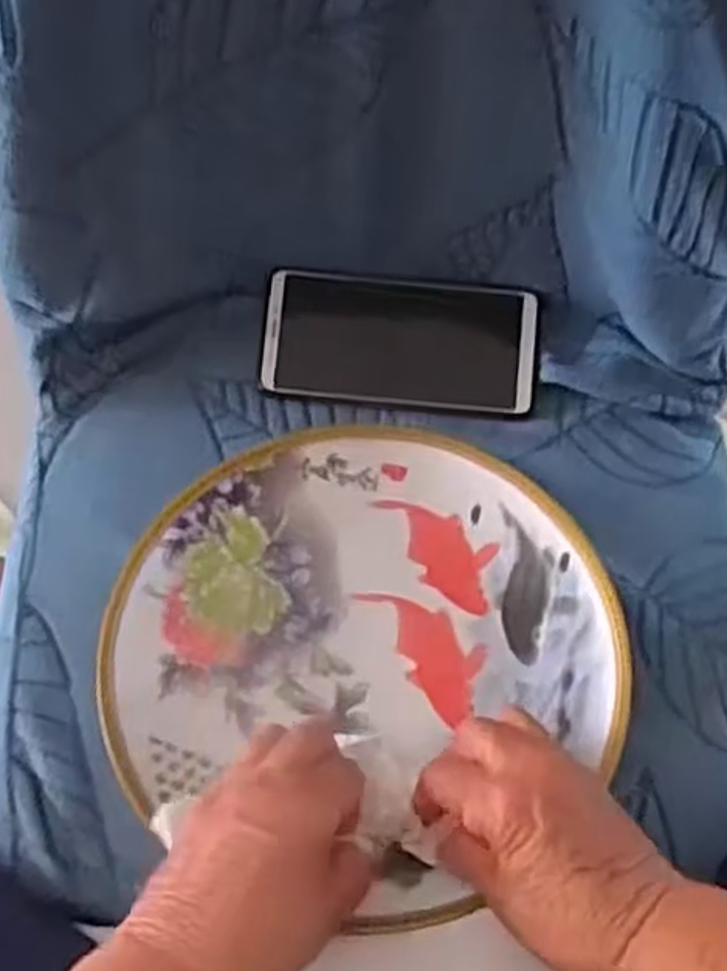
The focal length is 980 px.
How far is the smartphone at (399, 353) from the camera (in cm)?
56.3
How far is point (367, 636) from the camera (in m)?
0.476
